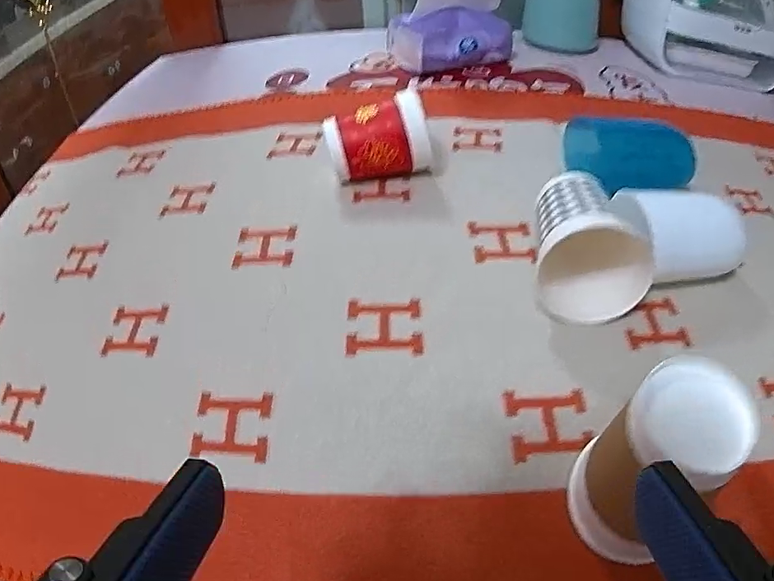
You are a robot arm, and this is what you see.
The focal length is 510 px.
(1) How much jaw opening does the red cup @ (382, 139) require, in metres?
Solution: 0.077 m
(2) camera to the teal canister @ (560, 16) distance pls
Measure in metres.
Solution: 0.590 m
